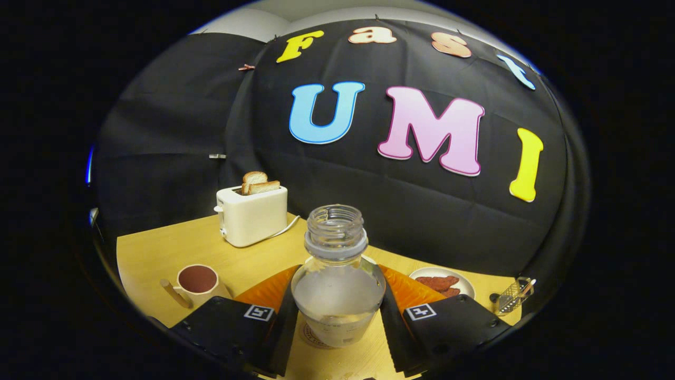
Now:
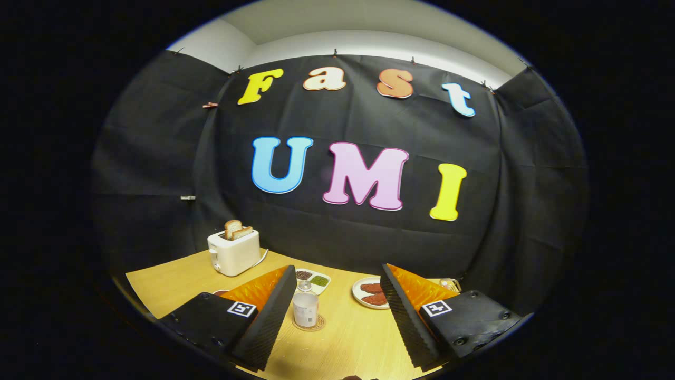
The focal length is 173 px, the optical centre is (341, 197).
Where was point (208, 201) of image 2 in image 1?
[239, 160]
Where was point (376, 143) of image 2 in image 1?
[444, 92]
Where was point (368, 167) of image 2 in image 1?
[437, 115]
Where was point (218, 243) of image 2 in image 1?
[228, 199]
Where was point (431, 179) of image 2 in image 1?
[510, 145]
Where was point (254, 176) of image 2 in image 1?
[292, 126]
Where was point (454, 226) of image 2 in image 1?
[530, 209]
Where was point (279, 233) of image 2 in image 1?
[316, 196]
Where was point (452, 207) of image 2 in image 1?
[531, 184]
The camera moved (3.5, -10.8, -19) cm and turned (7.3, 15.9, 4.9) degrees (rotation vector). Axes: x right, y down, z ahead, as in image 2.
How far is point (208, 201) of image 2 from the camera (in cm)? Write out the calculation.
In image 1: (239, 160)
Lens distortion: too large to triangulate
Depth ~ 89.5 cm
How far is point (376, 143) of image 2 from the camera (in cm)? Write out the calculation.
In image 1: (444, 92)
Lens distortion: too large to triangulate
Depth ~ 71.4 cm
